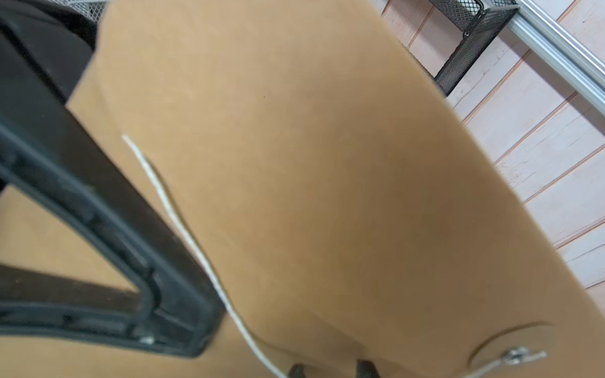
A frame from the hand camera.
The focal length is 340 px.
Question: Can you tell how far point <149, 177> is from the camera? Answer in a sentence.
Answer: Measured from the camera, point <149, 177> is 66 millimeters away.

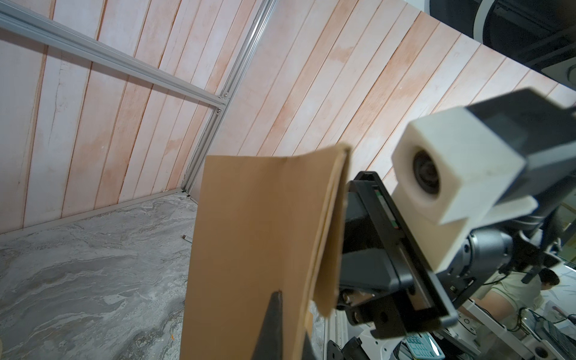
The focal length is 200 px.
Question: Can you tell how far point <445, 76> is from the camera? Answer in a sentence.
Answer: Measured from the camera, point <445, 76> is 636 millimeters away.

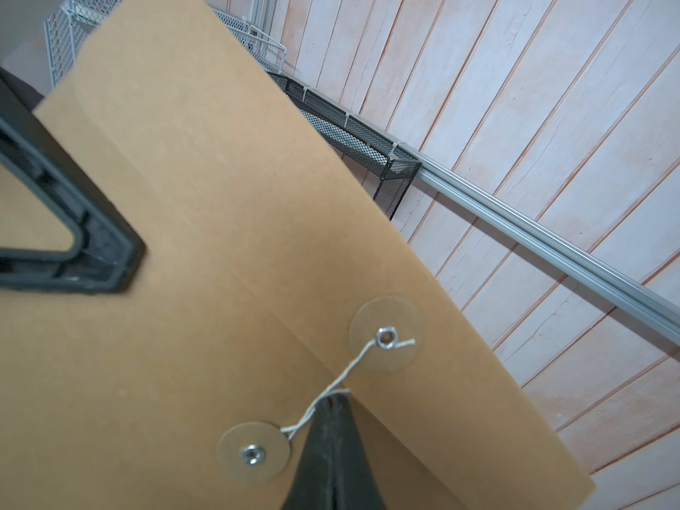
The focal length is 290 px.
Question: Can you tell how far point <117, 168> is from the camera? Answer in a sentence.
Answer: Measured from the camera, point <117, 168> is 77 millimeters away.

